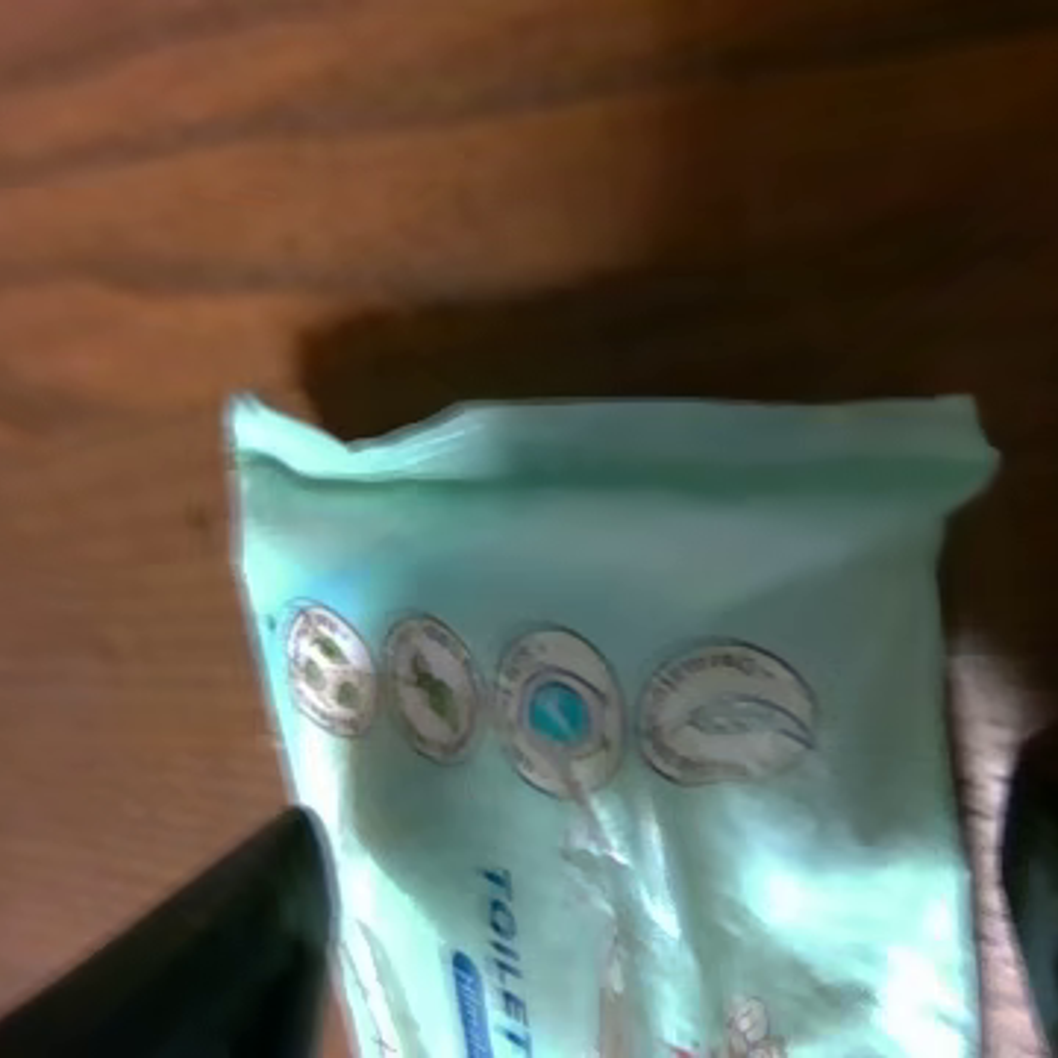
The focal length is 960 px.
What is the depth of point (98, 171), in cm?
12.4
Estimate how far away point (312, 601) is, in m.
0.101
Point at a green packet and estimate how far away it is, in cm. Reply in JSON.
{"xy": [598, 601], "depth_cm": 8.9}
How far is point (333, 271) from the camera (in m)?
0.112
